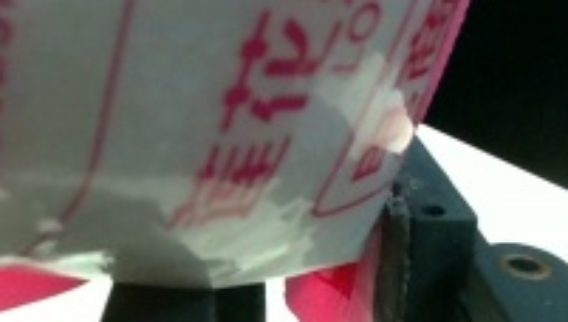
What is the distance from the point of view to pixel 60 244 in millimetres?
56

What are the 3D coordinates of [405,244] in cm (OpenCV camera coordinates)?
(1.5, 1.0, 7.6)

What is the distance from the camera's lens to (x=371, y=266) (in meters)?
0.084

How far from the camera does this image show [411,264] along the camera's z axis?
7.6 cm

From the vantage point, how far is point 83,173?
0.167ft

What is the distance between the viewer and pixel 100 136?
4.9 centimetres

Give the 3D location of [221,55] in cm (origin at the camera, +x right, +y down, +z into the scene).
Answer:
(-0.5, -0.9, 4.9)

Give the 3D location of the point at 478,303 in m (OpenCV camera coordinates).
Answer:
(0.022, 0.016, 0.072)

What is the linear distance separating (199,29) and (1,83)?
0.015m

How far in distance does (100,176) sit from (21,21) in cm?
1.6

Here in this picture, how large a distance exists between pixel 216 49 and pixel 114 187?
16mm

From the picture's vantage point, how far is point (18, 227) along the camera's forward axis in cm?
5.3

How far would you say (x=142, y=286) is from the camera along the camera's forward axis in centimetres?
6.7

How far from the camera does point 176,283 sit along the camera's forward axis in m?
0.068

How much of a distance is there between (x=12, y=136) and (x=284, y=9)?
2.3 centimetres

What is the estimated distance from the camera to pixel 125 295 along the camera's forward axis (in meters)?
0.066
